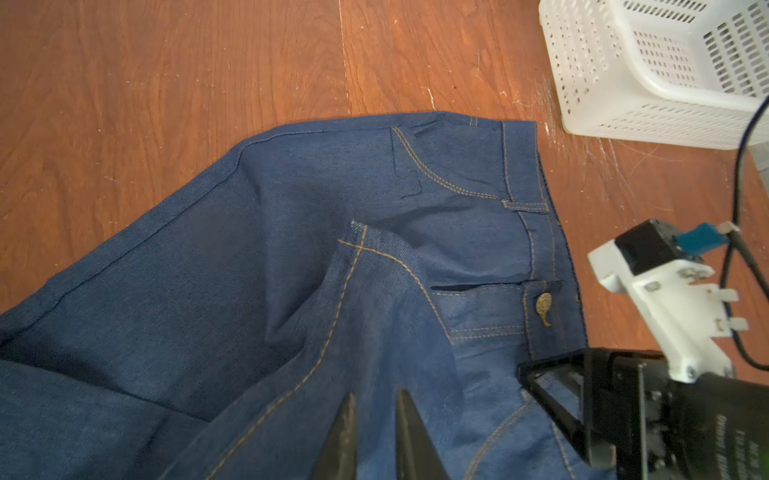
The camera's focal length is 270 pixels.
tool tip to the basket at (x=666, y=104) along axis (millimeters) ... 250
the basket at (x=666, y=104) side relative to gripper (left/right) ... right
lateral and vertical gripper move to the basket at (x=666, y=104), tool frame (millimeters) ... right 306 and up 88
